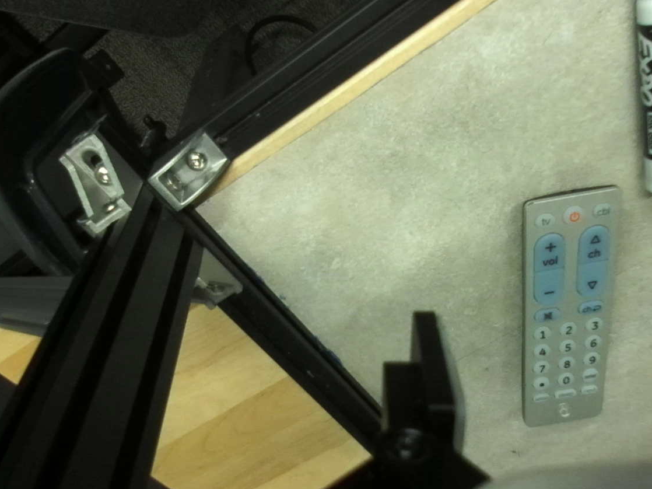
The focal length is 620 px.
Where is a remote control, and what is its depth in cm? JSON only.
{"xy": [570, 217], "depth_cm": 30.8}
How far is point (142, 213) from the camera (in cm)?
26.2
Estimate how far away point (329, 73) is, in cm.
27.8
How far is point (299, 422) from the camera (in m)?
0.402
